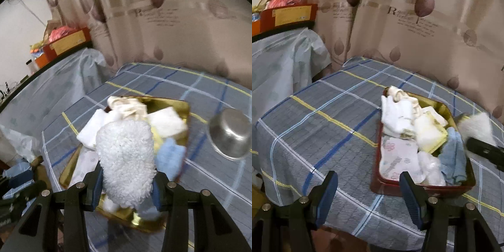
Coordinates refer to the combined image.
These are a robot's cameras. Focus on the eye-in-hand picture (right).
pixel 471,91 to the plaid bedsheet-style cloth at 331,126 depth separation (mm): 229
depth of pixel 272,196 (mm): 230
pixel 403,51 depth value (mm): 536
pixel 271,45 z distance from camera (mm): 423
viewer distance to pixel 262,158 (mm): 210
